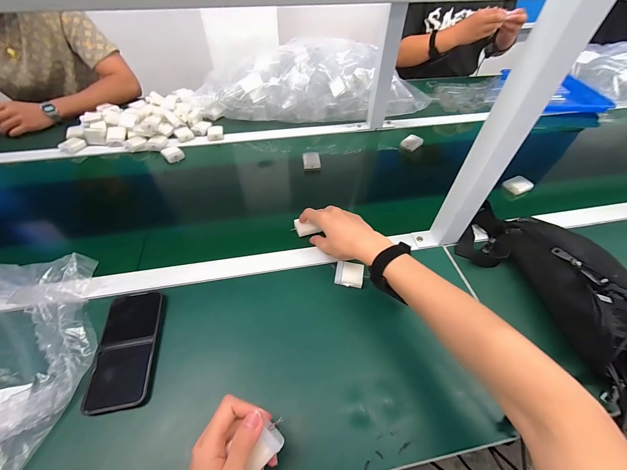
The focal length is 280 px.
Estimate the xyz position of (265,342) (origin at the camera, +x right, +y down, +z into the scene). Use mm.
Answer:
(-76, 169, 432)

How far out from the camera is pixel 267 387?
1.310 feet

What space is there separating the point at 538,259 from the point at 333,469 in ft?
1.499

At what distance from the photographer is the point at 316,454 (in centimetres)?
33.8

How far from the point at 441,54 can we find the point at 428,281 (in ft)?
3.513

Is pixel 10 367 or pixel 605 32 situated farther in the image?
pixel 605 32

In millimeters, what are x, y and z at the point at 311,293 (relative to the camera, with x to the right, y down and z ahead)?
(-3, 100, 473)

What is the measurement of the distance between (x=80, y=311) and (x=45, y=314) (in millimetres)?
40

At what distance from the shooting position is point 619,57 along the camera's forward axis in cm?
99.5

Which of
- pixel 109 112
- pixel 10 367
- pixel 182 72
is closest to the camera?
pixel 10 367

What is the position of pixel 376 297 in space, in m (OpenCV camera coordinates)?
(0.105, 0.104, 0.458)

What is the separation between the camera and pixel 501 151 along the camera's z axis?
380 mm

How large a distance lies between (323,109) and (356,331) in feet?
2.116

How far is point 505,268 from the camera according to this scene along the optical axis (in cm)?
50.3

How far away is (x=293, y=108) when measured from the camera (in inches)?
31.91

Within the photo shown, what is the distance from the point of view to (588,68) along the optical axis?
39.21 inches

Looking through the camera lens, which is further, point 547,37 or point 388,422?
point 388,422

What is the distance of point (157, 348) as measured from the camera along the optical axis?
404 mm

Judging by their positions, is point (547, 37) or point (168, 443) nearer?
point (547, 37)

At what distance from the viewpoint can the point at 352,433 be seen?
0.350 metres

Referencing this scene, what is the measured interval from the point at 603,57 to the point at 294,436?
1.545m

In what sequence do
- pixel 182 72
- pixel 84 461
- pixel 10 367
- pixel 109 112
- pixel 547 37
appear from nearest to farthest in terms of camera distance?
pixel 547 37, pixel 84 461, pixel 10 367, pixel 109 112, pixel 182 72

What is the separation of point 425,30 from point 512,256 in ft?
3.289
